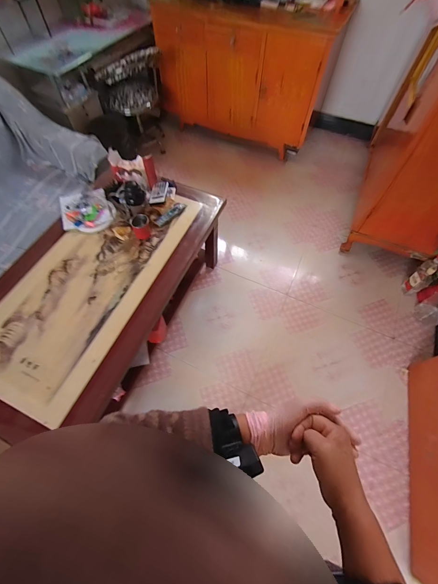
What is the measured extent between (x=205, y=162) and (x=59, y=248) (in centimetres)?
128.2

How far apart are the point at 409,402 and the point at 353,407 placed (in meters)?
0.228

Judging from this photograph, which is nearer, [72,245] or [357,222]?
[72,245]

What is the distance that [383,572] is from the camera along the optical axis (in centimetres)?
29.6

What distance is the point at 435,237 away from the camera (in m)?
1.319

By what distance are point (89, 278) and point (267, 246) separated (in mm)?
1046

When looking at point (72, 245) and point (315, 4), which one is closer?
point (72, 245)

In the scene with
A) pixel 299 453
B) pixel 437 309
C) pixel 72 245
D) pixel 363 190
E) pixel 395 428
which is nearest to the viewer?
pixel 299 453

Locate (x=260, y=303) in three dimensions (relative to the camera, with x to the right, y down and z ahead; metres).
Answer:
(0.224, 0.056, 1.482)

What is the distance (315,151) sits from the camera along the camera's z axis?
77.49 inches

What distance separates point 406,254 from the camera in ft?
4.799

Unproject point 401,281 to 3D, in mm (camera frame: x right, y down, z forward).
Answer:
(1016, -66, 1525)

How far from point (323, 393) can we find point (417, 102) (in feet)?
4.453

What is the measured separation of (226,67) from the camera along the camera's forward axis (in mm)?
1592

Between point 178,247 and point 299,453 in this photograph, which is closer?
point 299,453

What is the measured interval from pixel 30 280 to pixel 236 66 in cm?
164.4

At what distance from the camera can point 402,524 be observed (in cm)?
105.9

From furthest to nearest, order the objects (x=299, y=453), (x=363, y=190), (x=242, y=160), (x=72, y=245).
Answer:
(x=242, y=160)
(x=363, y=190)
(x=72, y=245)
(x=299, y=453)

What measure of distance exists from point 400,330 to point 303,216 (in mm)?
847

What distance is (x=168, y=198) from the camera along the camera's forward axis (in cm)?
117.4

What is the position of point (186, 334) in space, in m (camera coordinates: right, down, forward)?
(-0.167, 0.208, 1.368)

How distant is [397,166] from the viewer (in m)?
1.166

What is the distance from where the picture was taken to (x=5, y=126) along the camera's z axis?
1.271m
